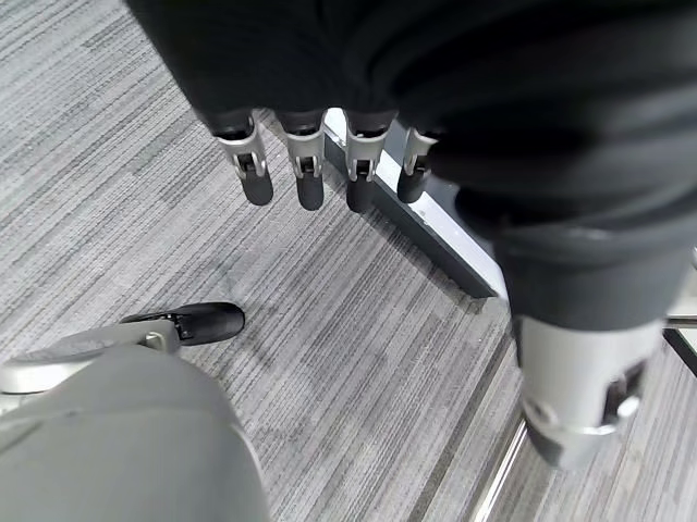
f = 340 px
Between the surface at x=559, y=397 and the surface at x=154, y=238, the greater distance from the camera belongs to the surface at x=154, y=238.
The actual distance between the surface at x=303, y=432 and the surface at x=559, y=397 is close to 62.2 cm.
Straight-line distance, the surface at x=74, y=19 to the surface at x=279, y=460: 81.4 cm.
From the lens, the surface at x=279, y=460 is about 59.4 cm away.
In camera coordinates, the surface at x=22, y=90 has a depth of 51.5 cm.
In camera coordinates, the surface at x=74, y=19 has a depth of 54.9 cm.
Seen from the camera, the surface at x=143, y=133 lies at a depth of 57.4 cm.
